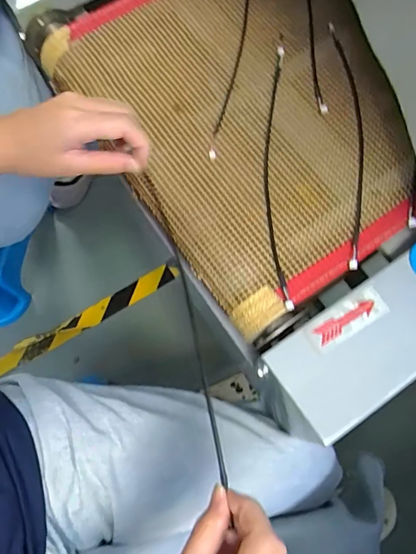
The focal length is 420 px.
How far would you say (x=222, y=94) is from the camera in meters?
0.431

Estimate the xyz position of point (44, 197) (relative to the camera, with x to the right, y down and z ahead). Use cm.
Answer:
(-16.9, -8.3, 43.7)

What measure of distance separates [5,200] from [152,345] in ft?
2.065

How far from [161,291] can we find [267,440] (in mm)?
579

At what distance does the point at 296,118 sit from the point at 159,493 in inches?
15.62

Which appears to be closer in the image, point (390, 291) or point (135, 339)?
point (390, 291)

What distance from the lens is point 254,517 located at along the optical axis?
8.99 inches

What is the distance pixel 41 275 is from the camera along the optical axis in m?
1.015

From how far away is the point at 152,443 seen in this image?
0.419m

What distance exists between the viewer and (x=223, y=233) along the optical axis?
1.280 feet

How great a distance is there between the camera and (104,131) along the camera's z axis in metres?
0.297

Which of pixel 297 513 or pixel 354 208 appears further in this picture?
pixel 297 513

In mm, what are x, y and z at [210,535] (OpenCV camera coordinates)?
(2, 144, 235)

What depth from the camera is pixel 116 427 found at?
1.350 ft

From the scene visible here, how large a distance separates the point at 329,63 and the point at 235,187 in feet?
0.578

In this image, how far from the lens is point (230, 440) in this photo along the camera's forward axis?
44.2 centimetres

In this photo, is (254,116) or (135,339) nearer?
(254,116)

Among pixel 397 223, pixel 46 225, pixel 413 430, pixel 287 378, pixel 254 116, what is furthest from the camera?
pixel 46 225

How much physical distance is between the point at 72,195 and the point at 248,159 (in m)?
0.719

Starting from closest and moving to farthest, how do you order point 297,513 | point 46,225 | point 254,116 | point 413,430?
point 254,116 → point 297,513 → point 413,430 → point 46,225

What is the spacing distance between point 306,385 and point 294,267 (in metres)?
0.105

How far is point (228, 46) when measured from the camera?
1.457 ft

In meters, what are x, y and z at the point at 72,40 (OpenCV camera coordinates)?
(-0.146, -0.254, 0.456)
